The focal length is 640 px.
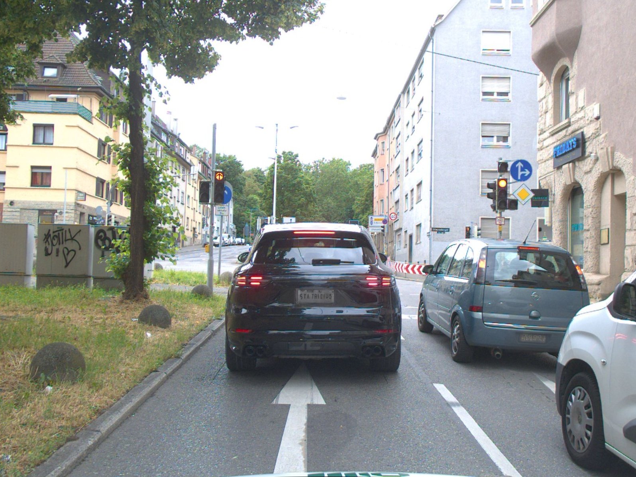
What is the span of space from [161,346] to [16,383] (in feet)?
7.00

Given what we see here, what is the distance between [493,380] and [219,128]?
11953mm

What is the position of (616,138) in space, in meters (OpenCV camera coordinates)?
(6.92, -2.20, 14.79)

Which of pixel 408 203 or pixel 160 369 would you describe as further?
pixel 408 203

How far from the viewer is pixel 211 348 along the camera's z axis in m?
8.78

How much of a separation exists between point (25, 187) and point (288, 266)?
46.6 meters

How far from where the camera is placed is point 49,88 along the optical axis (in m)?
50.9

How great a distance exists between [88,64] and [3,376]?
5307 millimetres

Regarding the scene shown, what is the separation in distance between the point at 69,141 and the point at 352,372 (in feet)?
151

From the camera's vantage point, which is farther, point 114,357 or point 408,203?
point 408,203

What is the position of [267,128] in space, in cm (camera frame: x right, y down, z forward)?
(-387, -795, 4891)

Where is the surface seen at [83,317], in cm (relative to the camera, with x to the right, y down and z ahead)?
(-352, 114, 970)

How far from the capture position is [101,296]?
38.6 ft

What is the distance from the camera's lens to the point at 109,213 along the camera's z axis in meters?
48.3

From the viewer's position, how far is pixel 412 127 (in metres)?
48.0

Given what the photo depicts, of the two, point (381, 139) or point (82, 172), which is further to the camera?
point (381, 139)

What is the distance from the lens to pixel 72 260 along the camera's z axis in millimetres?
14026

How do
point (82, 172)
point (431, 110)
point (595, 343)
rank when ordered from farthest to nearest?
point (82, 172)
point (431, 110)
point (595, 343)

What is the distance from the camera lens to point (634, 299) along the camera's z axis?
12.5 feet

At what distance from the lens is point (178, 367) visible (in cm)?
722

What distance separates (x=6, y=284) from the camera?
1393cm

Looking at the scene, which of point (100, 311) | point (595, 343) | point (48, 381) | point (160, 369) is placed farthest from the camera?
point (100, 311)

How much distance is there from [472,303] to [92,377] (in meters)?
4.54
